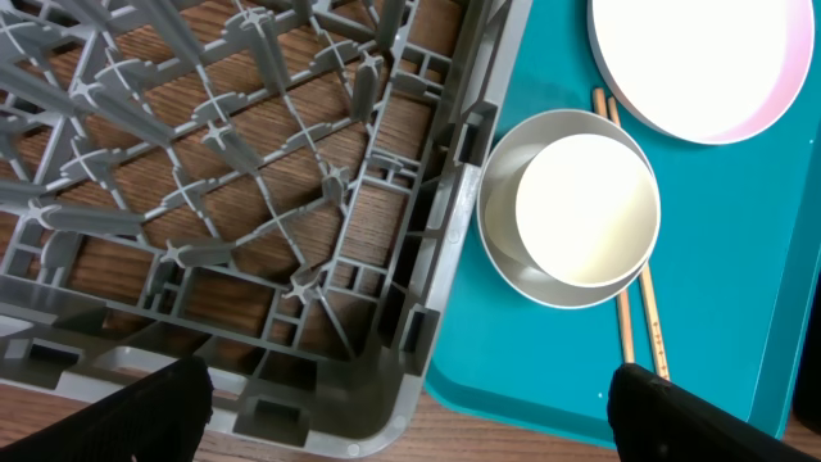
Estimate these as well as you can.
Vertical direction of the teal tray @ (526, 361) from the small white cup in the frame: down
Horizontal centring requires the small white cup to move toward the left.
